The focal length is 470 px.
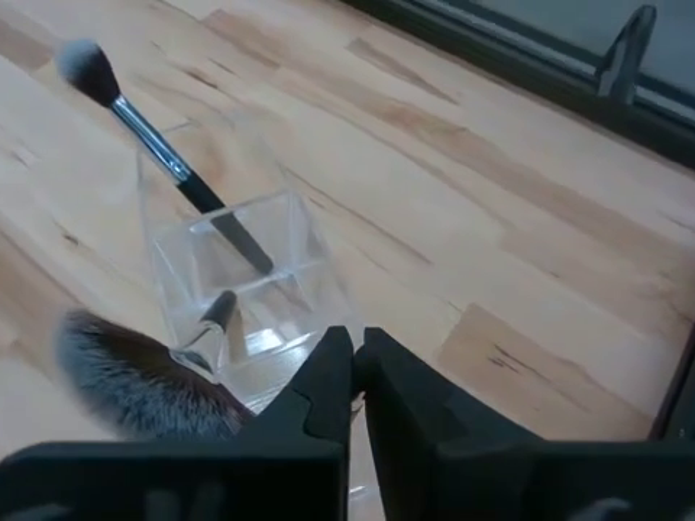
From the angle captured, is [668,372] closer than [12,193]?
Yes

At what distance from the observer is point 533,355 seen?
0.857 ft

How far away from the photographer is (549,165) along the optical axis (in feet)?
1.076

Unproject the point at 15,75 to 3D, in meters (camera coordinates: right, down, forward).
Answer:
(-0.253, -0.141, 0.337)

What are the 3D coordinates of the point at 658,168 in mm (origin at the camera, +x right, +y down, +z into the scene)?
(209, -62, 333)

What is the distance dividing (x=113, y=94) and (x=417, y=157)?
0.198 m

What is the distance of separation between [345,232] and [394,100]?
0.398 ft

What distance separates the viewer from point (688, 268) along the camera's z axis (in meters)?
0.295

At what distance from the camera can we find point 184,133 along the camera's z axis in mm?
320

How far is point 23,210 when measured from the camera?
0.280m

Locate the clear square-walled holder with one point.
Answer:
(233, 282)

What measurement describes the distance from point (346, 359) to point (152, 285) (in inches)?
8.23

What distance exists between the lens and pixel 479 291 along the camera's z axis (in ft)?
0.910

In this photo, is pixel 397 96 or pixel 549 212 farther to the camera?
pixel 397 96

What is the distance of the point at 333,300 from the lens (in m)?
0.267

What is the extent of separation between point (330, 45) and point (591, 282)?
258mm

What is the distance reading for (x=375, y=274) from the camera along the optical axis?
0.278 m

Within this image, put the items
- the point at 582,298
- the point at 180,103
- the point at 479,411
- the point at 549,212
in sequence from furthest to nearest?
the point at 180,103 → the point at 549,212 → the point at 582,298 → the point at 479,411
